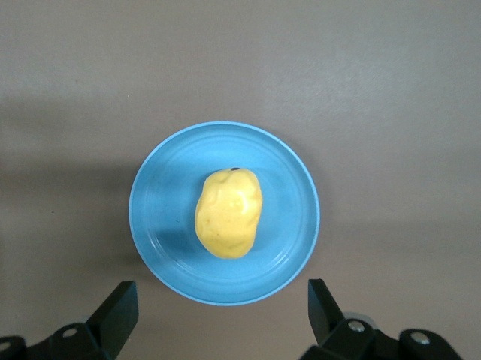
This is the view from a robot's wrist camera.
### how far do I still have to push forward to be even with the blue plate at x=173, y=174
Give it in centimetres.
15.1

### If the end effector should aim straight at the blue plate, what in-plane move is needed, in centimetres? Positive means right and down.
[-6.1, -5.0]

